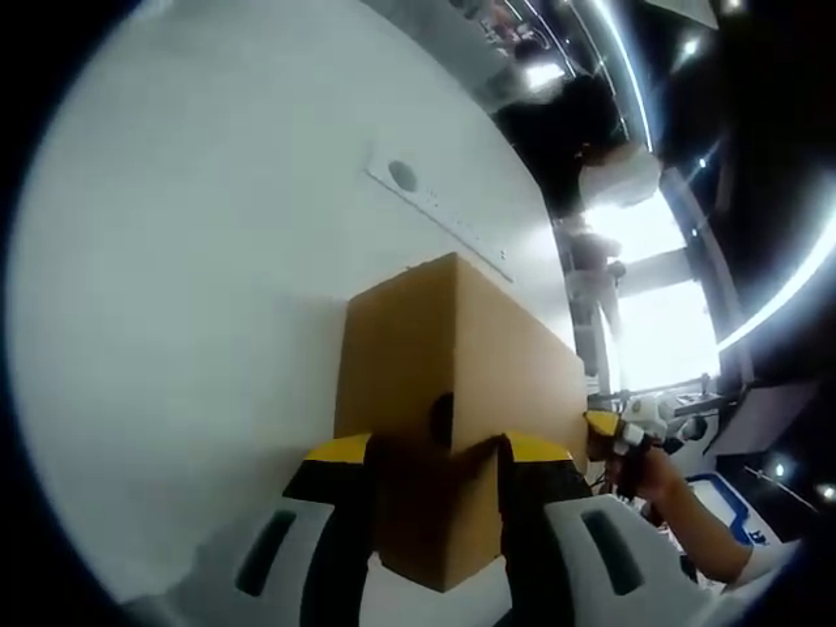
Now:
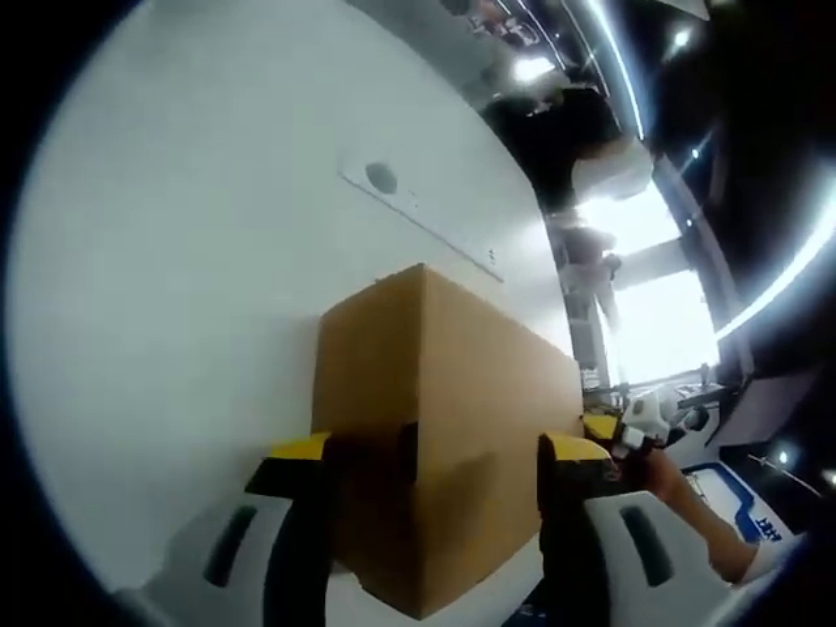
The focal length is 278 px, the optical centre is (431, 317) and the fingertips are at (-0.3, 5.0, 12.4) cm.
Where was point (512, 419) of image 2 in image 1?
[529, 411]
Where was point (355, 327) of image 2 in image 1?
[389, 312]
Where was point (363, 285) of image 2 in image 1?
[394, 273]
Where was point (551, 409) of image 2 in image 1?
[560, 404]
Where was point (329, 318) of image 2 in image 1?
[357, 304]
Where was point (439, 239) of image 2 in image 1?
[455, 237]
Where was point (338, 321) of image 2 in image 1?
[368, 308]
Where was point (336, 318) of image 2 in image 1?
[364, 303]
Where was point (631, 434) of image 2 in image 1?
[631, 431]
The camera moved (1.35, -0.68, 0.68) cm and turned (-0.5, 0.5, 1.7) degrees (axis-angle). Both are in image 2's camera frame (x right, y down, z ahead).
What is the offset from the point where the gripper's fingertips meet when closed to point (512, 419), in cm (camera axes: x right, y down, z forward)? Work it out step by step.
In image 1: (529, 411)
Lens distortion: too large to triangulate
Estimated depth ≈ 14.1 cm
Right of the camera ≈ 4.4 cm
Down from the camera ≈ 5.6 cm
From the fingertips = (right, down, depth) - fingertips = (4.4, 5.6, 14.1) - (-0.3, 5.0, 12.4) = (4.7, 0.6, 1.7) cm
Between the fingers? no
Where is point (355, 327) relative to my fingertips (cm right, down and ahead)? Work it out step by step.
In image 1: (389, 312)
Lens distortion: small
Without the rotation = (389, 312) rotated by (0.5, -0.5, -1.7) degrees = (386, 311)
Parallax in x = 386 - 355 = 31 px
Pixels from centre = 386 - 431 = -45 px
Depth = (focal length * move right - pixels from centre * move ahead) / parallax = (278 * 1.35 - (-45) * 0.68) / 31 = (375.3 - (-30.6)) / 31 = 405.9 / 31 = 13.1 cm
Right of the camera = (x - centre x) * depth / focal length = (355 - 431) * 13.1 / 278 = -3.6 cm
Down from the camera = (y - centre y) * depth / focal length = (327 - 317) * 13.1 / 278 = 0.5 cm
From the fingertips = (right, down, depth) - fingertips = (-3.6, 0.5, 13.1) - (-0.3, 5.0, 12.4) = (-3.3, -4.5, 0.7) cm
Between the fingers? no
